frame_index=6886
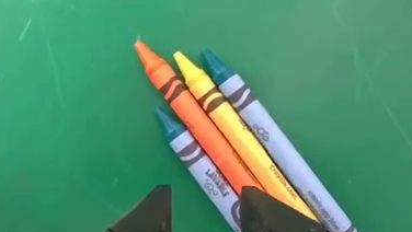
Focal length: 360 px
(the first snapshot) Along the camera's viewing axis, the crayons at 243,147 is 124 millimeters out.
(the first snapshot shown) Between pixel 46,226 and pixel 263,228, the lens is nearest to pixel 263,228.
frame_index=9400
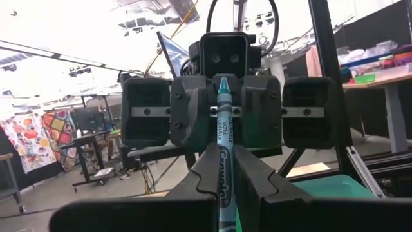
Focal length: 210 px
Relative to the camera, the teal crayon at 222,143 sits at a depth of 105 millimeters.
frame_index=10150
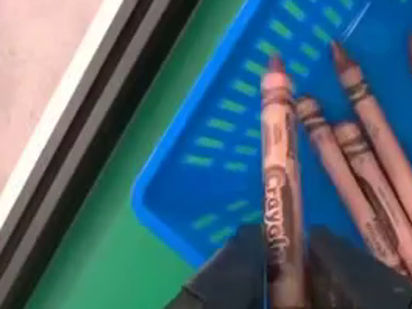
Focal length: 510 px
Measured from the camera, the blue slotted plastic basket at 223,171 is 181 millimeters away.
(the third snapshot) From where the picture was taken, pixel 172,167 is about 156 millimeters away.
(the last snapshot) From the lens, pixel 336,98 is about 183 millimeters away.
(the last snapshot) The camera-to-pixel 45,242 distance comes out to 231 millimeters.
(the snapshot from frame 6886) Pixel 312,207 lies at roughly 125 millimeters from the camera.
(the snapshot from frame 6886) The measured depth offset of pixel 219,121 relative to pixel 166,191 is 25 millimeters.
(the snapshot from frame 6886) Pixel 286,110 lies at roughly 132 millimeters from the camera.
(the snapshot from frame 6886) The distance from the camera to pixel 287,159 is 125 millimeters.
